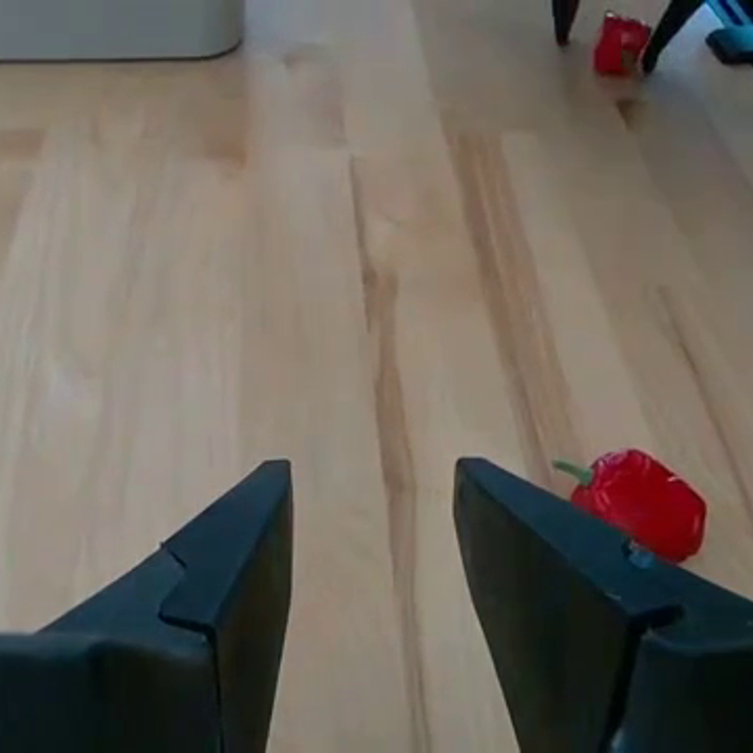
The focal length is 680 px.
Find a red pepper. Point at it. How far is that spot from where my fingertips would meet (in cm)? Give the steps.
Where the fingertips would meet: at (371, 502), depth: about 11.0 cm
Red pepper: at (630, 492), depth: about 19.5 cm
Ahead = object depth - fingertip depth = 19.5 - 11.0 = 8.5 cm
Right of the fingertips: about 8.3 cm
Down from the fingertips: about 1.2 cm
Distance = sqrt(ahead^2 + right^2 + down^2) = sqrt(8.5^2 + 8.3^2 + 1.2^2) = 11.9 cm
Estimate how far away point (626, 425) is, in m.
0.232
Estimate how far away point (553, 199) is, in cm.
29.9
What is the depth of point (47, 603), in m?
0.189
